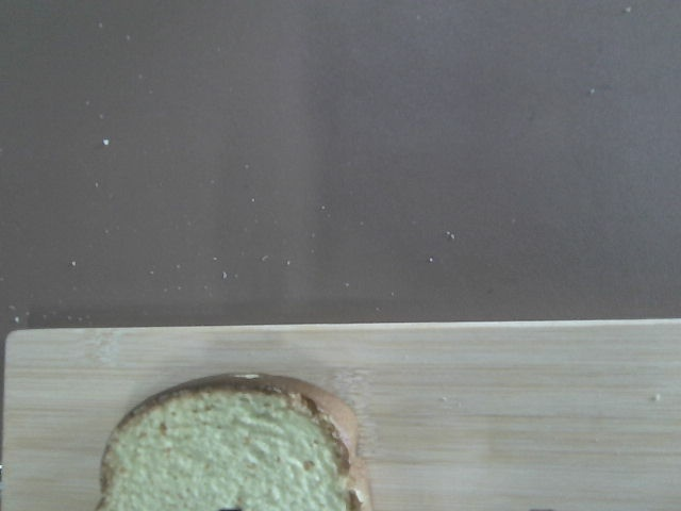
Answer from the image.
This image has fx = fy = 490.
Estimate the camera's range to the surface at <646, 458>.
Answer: 19 cm
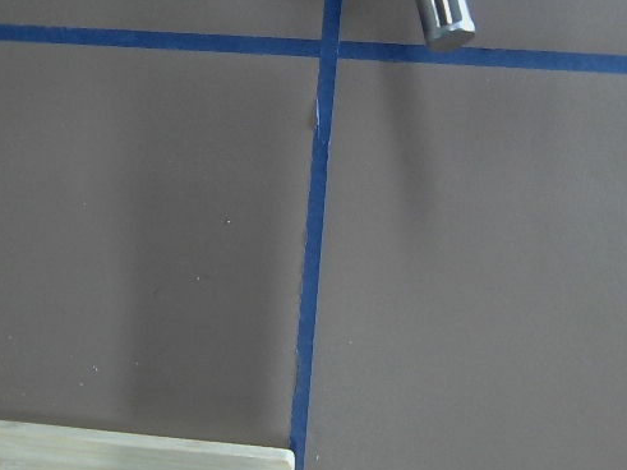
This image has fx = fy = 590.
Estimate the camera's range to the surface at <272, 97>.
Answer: 34 cm
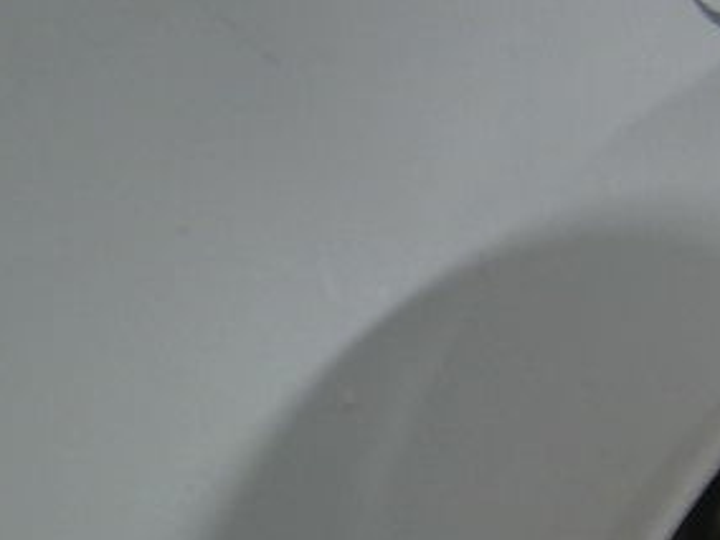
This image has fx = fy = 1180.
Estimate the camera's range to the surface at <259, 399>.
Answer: 16 cm
